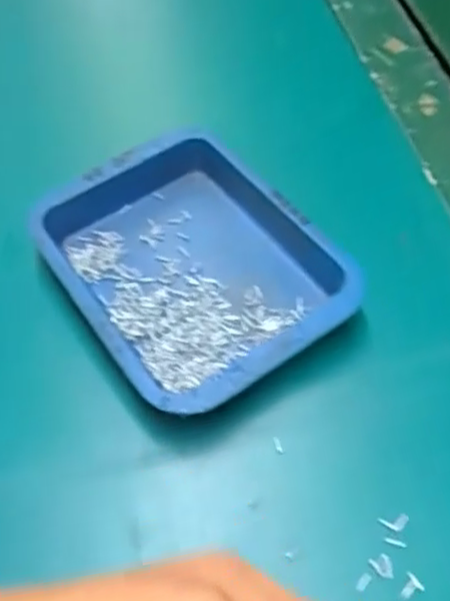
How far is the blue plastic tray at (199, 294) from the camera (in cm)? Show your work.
Opposite edges: (122, 156), (271, 373)
Actual size ≈ 13.4 cm
Size in the image = sqrt((271 - 122)^2 + (373 - 156)^2) = 263 px
Focal length ≈ 690 px
Depth = focal length * actual size / size in the image = 690 * 13.4 / 263 = 35.2 cm
